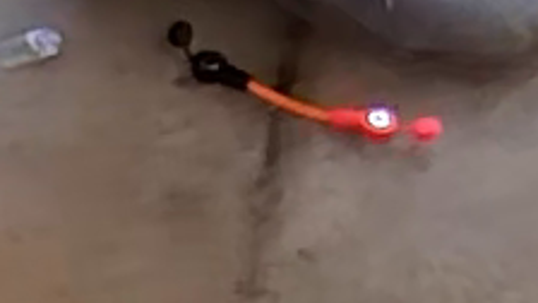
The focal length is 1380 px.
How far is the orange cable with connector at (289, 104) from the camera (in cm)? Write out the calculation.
Endpoints: (166, 34), (437, 138)
True size ≈ 14.3 cm
Apparent size = √((437 − 166)² + (138 − 34)²) = 290 px
Distance from the camera = focal length × true size ÷ apparent size = 1380 × 14.3 ÷ 290 = 68.0 cm
